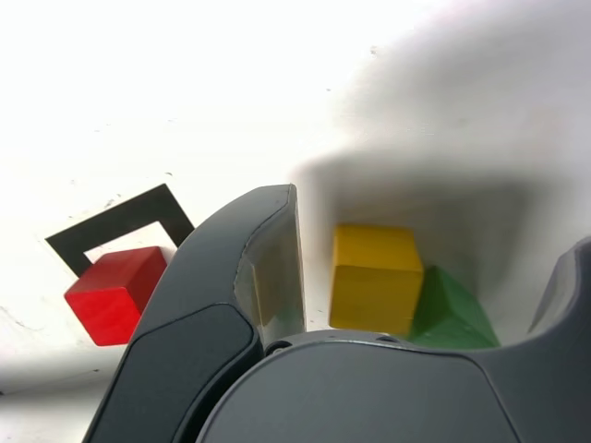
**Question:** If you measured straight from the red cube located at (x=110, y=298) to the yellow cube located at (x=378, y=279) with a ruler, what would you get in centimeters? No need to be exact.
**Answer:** 14 cm.

